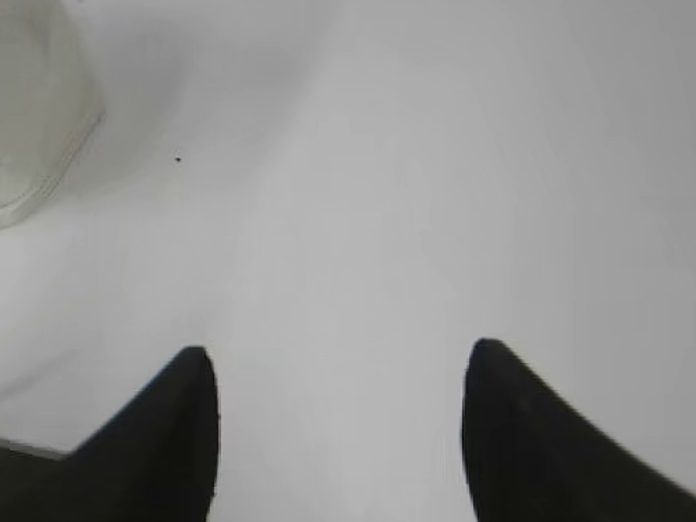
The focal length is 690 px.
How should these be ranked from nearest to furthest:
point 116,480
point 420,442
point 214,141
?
point 116,480
point 420,442
point 214,141

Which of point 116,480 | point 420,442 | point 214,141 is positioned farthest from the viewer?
point 214,141

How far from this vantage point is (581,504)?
0.07 meters

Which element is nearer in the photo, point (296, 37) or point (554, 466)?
point (554, 466)

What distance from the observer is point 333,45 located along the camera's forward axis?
1.645 ft

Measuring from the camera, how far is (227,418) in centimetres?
34.9

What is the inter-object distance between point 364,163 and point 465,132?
7.2 cm

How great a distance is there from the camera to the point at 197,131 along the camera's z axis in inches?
18.00

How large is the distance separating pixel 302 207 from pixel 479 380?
322 mm

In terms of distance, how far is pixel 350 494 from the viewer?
1.075 feet

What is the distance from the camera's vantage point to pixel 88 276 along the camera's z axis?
15.62 inches

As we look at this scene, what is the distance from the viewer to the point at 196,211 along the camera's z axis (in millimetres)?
421

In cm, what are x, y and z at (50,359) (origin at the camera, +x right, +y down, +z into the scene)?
(-15.7, 5.2, 36.8)

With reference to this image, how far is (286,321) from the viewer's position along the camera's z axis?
378mm

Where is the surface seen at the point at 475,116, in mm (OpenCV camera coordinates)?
(85, -97, 462)

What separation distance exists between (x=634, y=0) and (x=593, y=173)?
7.09 inches

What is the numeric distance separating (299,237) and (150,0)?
25.4cm

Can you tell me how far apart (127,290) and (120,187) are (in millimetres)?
77

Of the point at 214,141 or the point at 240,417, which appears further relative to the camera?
the point at 214,141

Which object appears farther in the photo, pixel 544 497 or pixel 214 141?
pixel 214 141

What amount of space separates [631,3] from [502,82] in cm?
13.6

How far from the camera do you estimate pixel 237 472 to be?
13.15 inches

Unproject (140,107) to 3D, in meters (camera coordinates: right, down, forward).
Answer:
(-0.141, -0.104, 0.470)
